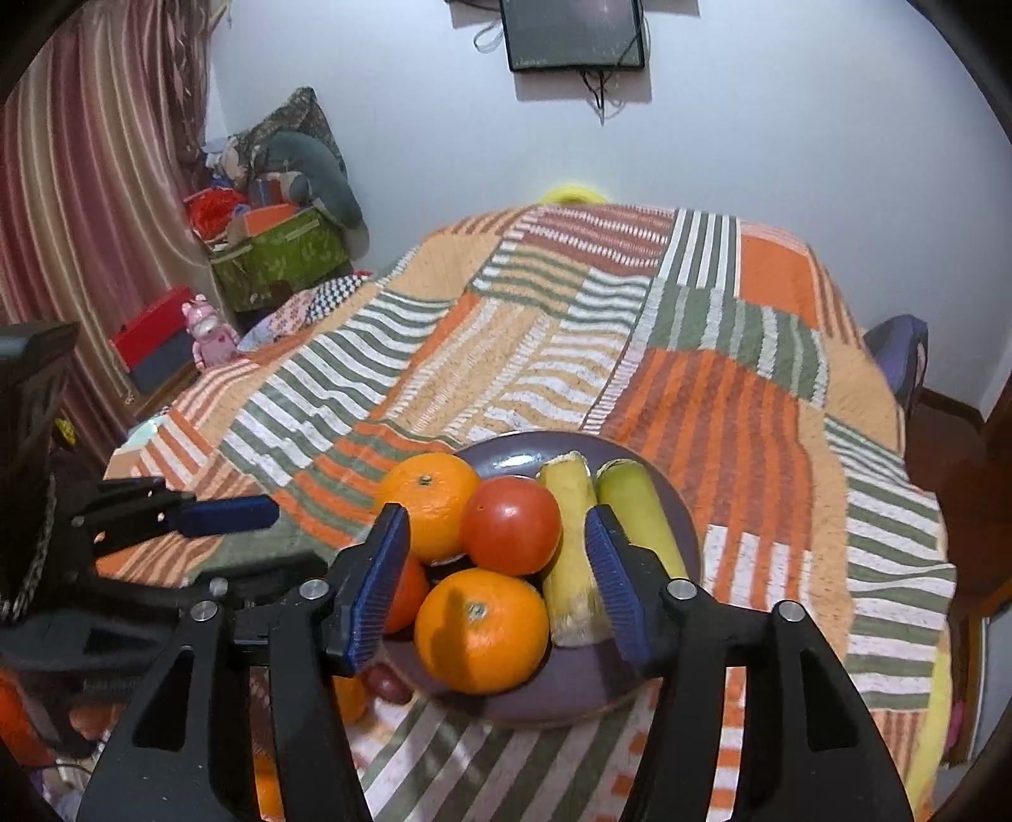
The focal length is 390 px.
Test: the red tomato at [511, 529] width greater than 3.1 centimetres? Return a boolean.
true

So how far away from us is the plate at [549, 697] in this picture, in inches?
6.0 inches, roughly.

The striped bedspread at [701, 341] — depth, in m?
The depth is 0.336 metres.

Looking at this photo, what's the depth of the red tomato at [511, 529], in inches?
6.7 inches or so.

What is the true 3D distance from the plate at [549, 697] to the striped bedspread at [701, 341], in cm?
Best guess: 32.8 centimetres.

